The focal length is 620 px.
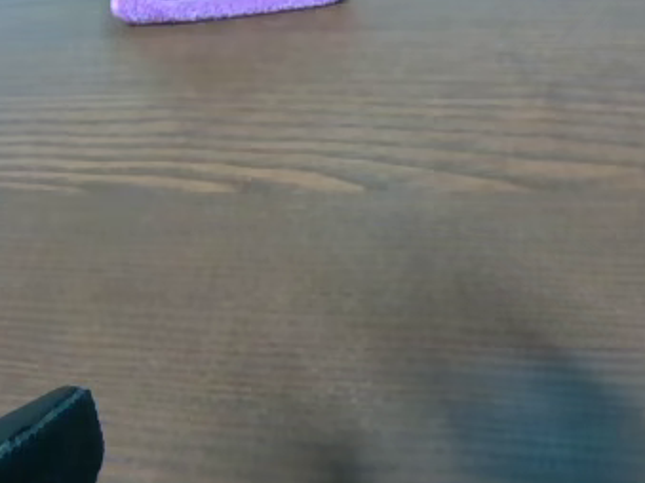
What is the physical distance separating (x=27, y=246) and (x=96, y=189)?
0.041 meters

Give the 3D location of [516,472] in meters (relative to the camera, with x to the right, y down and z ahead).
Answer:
(0.061, 0.072, 0.193)

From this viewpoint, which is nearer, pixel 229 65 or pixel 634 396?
pixel 634 396

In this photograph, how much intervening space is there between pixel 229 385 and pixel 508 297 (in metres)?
0.110

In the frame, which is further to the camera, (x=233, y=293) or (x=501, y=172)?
(x=501, y=172)

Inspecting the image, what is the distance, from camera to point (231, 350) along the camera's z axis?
0.781 ft

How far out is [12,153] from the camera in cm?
33.8

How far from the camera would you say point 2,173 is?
12.91 inches

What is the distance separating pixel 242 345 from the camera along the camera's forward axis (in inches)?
9.41

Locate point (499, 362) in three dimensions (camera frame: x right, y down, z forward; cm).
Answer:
(6.3, 4.3, 21.8)

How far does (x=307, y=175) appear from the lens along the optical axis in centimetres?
29.8

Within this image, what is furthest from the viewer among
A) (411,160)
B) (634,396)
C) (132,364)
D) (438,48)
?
(438,48)

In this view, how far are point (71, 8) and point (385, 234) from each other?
0.317 m

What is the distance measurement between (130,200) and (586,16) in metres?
0.287

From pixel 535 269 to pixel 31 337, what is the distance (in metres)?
0.201

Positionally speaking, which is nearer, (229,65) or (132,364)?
(132,364)

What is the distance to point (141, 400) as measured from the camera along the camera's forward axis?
0.755ft

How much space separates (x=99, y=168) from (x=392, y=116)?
0.151m

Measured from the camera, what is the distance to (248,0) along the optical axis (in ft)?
1.322

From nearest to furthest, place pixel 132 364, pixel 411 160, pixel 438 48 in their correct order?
pixel 132 364, pixel 411 160, pixel 438 48

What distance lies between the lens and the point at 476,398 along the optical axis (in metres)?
0.211

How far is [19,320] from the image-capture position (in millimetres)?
262

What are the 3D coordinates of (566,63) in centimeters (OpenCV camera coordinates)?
(13.7, -10.0, 33.2)
